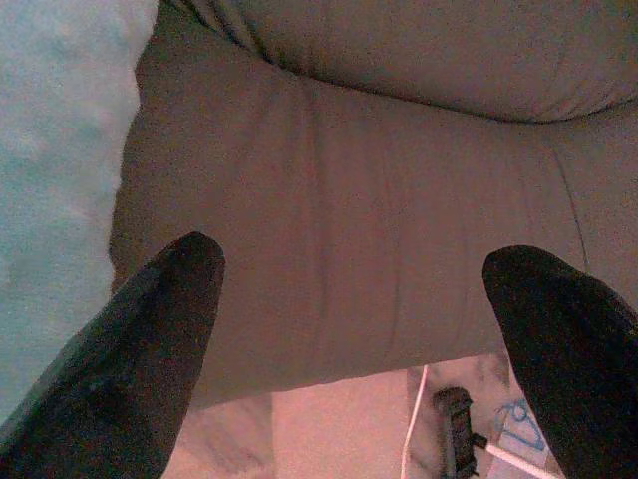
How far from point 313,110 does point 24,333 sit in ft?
0.595

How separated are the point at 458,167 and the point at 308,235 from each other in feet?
0.413

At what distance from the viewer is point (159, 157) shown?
180 millimetres

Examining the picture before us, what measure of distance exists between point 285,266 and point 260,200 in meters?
0.037

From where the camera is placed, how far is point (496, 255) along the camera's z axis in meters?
0.098

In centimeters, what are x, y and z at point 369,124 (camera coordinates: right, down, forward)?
(2.9, -6.9, 25.4)

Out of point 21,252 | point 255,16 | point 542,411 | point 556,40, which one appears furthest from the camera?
point 556,40

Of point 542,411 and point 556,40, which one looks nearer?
point 542,411

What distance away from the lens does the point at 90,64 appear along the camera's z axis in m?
0.130

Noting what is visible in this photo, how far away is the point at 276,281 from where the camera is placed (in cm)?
20.8

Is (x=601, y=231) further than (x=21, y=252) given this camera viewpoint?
Yes

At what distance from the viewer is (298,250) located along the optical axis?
213 mm

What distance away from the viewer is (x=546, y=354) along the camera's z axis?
0.075m

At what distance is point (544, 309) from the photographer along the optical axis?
0.251 feet

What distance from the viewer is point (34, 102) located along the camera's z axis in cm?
11.7

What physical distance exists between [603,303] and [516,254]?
0.084ft

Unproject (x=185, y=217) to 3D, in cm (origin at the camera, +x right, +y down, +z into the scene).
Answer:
(-6.3, -0.8, 18.5)

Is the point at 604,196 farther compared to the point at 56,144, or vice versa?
the point at 604,196

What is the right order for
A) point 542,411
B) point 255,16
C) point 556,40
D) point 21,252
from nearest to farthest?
point 542,411 → point 21,252 → point 255,16 → point 556,40

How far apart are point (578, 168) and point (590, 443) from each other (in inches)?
13.61

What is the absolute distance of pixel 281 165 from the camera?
0.212 metres

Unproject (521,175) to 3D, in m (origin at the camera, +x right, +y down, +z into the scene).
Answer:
(0.154, -0.045, 0.311)

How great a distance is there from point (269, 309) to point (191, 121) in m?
0.101
